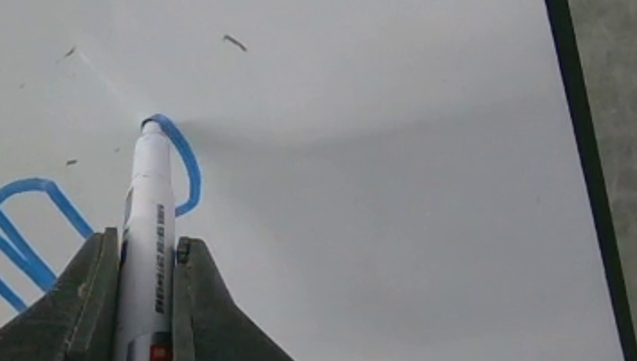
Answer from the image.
> The spot at pixel (24, 349) is how far from the camera in millimeters?
About 86 mm.
> From this vantage point, how far off is the spot at pixel (491, 226) in millimeters?
About 244 mm.
> Looking at this photo, what's the depth of the spot at pixel (392, 190) in millimeters?
About 221 mm.
> Please report the distance between the lens and the spot at pixel (246, 282). Answer in millimeters.
About 224 mm.
> What is the depth value of the spot at pixel (406, 206) in millimeters?
About 227 mm.
> what is distance of the spot at pixel (183, 212) to the camera
Answer in millimeters.
About 202 mm.
